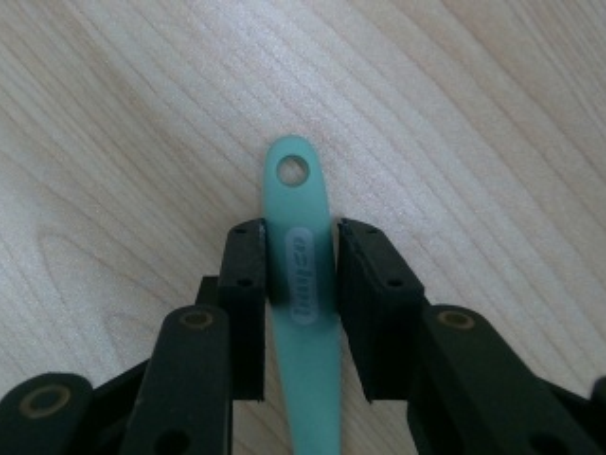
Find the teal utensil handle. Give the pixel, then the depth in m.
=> (302, 285), 0.089 m
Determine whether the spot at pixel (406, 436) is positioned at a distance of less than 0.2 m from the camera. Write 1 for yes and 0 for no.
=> 1
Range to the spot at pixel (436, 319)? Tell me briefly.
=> Roughly 0.069 m from the viewpoint.
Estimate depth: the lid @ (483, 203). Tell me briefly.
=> I don't see any lid in this image.
